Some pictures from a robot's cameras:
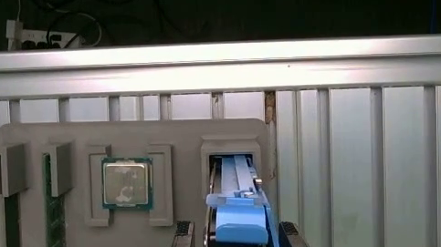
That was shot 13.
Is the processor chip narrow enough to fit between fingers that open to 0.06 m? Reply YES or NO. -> YES
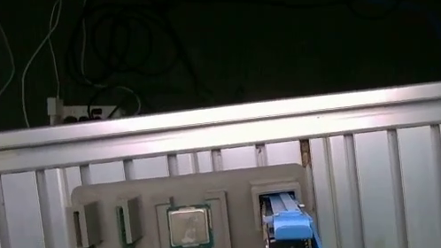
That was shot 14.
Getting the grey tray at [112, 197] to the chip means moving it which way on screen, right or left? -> right
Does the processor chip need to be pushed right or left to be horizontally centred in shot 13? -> right
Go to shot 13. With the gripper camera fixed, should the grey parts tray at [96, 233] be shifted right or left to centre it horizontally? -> right
